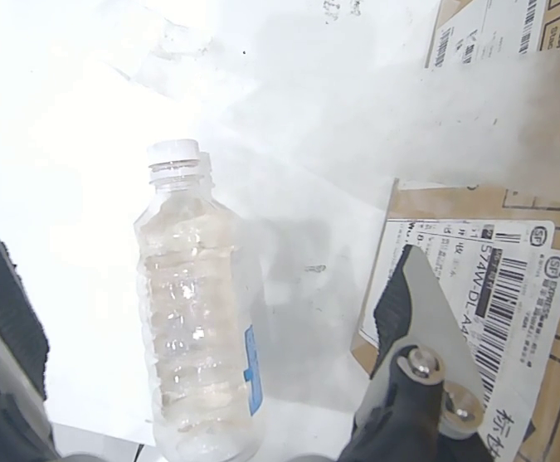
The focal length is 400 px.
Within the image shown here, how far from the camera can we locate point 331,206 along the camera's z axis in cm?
26.9

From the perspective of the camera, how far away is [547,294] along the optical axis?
0.140 metres

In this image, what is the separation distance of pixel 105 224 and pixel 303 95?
15.3cm

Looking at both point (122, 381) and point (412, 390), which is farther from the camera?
point (122, 381)

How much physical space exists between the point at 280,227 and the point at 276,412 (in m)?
0.130

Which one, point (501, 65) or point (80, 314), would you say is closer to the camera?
point (501, 65)

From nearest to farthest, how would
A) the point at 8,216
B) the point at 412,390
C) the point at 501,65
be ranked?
the point at 412,390 < the point at 501,65 < the point at 8,216

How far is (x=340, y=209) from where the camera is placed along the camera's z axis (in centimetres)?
27.0

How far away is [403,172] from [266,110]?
96 millimetres

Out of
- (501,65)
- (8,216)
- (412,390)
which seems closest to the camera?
(412,390)

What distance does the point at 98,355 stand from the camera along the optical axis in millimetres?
256

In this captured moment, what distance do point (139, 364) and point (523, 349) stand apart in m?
0.217

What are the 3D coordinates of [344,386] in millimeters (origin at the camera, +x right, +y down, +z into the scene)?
(44, 106, 284)

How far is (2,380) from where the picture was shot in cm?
7.2

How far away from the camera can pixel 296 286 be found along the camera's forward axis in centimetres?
27.1

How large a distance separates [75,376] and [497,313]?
0.251 m

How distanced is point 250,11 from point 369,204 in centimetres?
14.5

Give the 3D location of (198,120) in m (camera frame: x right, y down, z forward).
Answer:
(-0.052, -0.071, 0.250)

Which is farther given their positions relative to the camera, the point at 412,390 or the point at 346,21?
the point at 346,21

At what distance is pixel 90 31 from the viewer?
234 mm

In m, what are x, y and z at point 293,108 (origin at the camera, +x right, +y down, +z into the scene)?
(0.008, -0.078, 0.258)

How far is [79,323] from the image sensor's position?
9.91 inches

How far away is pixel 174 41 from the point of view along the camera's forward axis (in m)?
0.243
